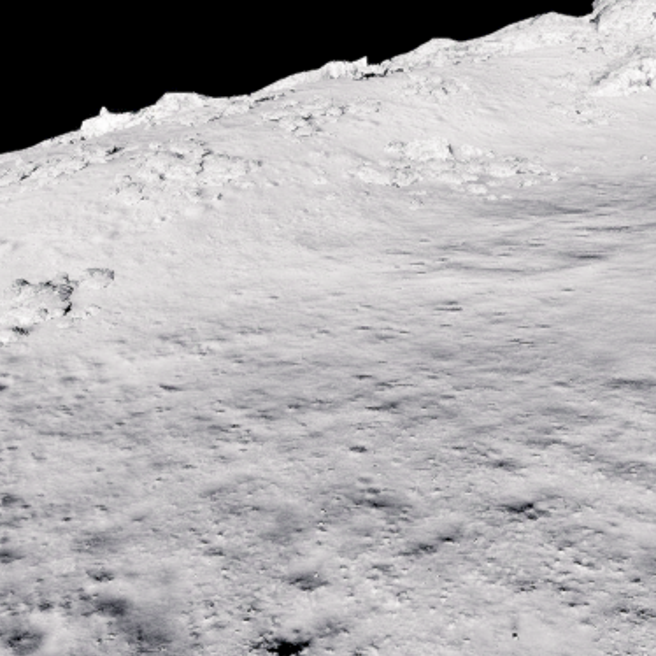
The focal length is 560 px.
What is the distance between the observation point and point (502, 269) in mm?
19271

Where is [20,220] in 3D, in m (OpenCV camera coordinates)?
(-16.07, -5.74, 30.36)

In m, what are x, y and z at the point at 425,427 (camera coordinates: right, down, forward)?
(2.06, 2.05, 11.72)

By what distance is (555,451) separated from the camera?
404 inches

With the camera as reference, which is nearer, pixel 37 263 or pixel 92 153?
pixel 37 263

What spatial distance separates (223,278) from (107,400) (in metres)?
8.24

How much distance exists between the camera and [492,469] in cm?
1015

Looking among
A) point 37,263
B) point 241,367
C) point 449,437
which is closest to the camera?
point 449,437

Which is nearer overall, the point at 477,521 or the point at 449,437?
the point at 477,521

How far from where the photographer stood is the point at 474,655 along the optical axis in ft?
23.1

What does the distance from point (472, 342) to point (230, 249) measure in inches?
527

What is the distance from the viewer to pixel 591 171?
1162 inches

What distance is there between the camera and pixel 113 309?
2166 cm

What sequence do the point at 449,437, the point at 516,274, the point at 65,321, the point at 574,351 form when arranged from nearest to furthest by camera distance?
1. the point at 449,437
2. the point at 574,351
3. the point at 516,274
4. the point at 65,321

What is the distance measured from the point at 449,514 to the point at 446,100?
3787 cm

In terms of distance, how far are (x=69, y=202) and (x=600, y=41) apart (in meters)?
48.2

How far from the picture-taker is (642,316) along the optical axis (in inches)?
564

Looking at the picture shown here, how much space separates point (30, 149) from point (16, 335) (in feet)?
108

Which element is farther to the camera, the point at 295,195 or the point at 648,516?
the point at 295,195

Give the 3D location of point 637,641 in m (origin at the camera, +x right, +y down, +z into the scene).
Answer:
(3.82, 3.83, 6.80)

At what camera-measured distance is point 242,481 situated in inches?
446

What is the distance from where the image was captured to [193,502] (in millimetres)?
11043

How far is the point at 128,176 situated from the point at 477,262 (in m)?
21.8
